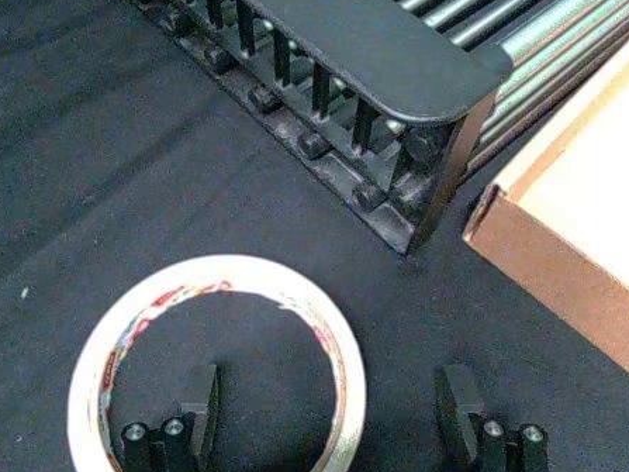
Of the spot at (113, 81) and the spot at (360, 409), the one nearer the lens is the spot at (360, 409).
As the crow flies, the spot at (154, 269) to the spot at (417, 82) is 121 mm.
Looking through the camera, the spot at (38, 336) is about 192 mm away.
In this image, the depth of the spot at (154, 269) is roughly 206 mm.
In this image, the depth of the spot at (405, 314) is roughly 199 mm.
